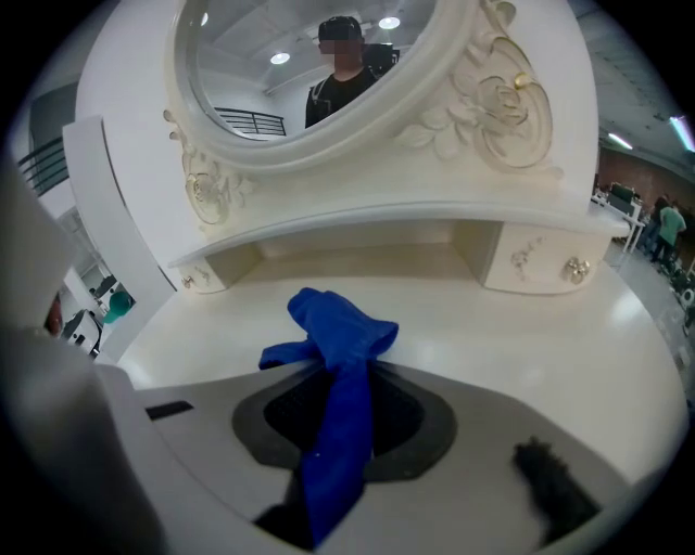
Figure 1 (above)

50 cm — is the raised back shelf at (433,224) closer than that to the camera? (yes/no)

yes

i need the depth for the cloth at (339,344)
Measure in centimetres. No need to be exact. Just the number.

10

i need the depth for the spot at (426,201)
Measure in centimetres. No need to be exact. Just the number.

10

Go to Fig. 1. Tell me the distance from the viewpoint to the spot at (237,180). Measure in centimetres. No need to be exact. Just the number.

23

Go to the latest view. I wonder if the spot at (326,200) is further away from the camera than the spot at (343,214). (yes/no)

yes

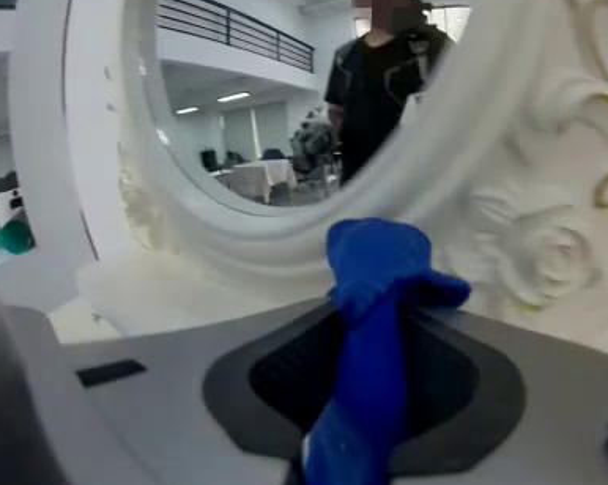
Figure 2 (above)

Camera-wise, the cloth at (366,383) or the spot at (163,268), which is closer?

cloth at (366,383)

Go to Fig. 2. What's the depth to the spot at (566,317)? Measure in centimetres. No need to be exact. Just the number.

10

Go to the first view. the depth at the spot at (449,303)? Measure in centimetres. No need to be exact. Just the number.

14

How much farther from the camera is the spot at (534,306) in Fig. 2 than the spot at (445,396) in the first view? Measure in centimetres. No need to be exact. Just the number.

6

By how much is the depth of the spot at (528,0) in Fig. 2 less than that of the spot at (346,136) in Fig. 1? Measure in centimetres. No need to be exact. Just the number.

12

